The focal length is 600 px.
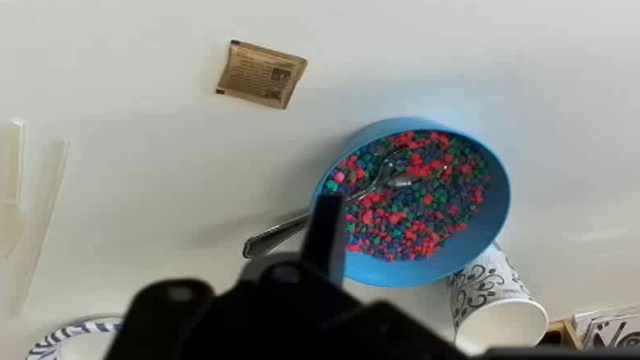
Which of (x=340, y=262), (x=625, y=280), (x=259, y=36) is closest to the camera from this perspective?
(x=340, y=262)

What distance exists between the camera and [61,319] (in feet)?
2.08

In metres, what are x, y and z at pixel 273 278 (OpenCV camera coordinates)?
(-0.009, 0.019, 0.116)

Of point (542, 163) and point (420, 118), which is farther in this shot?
point (542, 163)

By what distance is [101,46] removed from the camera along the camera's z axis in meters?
0.47

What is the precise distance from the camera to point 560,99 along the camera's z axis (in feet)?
1.69

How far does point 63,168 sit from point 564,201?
468mm

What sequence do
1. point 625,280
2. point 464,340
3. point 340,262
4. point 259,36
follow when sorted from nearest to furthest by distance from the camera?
point 340,262 < point 259,36 < point 464,340 < point 625,280

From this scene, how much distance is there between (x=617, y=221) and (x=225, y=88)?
0.43 m

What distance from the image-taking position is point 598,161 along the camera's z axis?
56.0 cm

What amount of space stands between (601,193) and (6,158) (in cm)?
54.6

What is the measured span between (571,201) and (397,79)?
0.790 ft

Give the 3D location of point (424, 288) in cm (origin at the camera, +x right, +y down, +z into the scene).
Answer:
(11.5, 11.9, 64.7)

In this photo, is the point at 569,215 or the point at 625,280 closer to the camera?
the point at 569,215

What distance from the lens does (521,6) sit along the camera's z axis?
46.1 centimetres

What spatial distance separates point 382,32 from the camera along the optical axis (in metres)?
0.47

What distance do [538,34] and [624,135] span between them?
0.499 feet

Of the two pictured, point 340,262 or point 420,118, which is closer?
point 340,262

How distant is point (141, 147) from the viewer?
520 millimetres

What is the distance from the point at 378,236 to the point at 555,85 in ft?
0.69

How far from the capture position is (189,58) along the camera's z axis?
474mm

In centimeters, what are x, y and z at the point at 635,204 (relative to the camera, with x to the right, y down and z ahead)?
(33.4, 2.6, 59.9)

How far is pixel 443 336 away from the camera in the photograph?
700 mm
